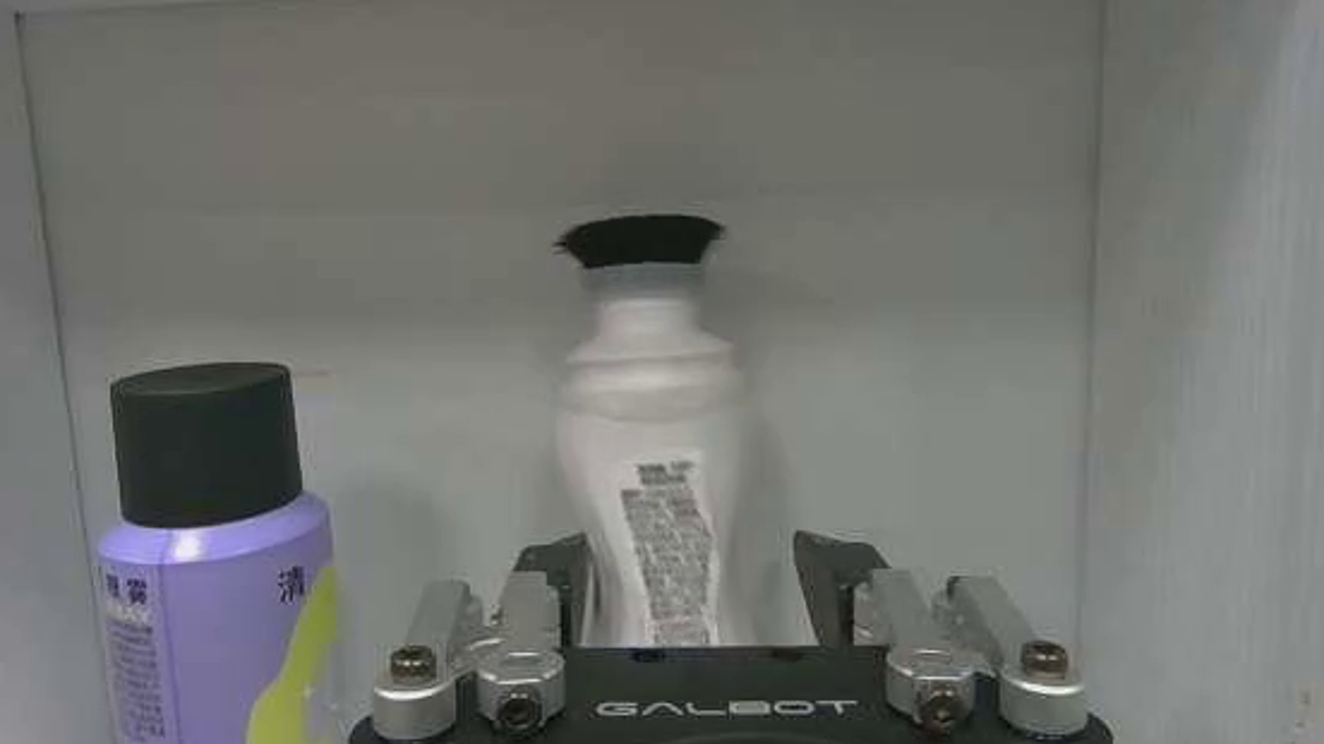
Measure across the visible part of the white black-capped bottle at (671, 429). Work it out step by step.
Actual size ≈ 3.7 cm
Opposite edges: (557, 433), (742, 427)
Size in the image = √((742 - 557)² + (433 - 427)²) = 185 px
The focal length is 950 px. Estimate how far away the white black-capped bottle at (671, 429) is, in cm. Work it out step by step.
Depth = focal length × actual size / size in the image = 950 × 3.7 / 185 = 19.0 cm
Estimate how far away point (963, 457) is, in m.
0.235
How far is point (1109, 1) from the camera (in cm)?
21.1
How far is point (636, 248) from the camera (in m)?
0.183
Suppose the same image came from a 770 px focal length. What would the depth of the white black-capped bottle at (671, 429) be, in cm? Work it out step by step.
Depth = focal length × actual size / size in the image = 770 × 3.7 / 185 = 15.4 cm
